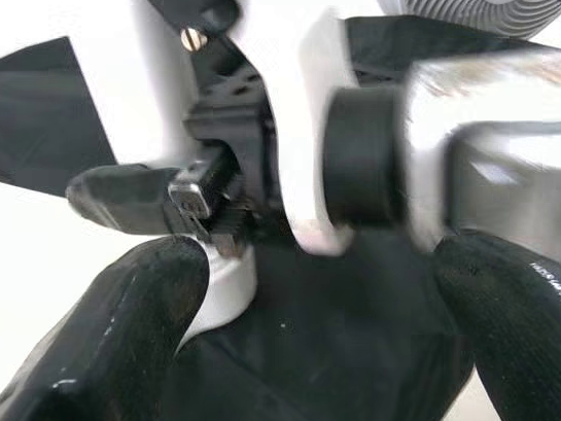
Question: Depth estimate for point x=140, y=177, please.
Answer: 0.146 m

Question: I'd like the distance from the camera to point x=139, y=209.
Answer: 0.146 m

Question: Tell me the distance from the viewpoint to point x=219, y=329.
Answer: 0.238 m

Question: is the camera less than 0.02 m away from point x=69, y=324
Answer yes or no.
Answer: no

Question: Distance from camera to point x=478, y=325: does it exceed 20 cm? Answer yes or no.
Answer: no

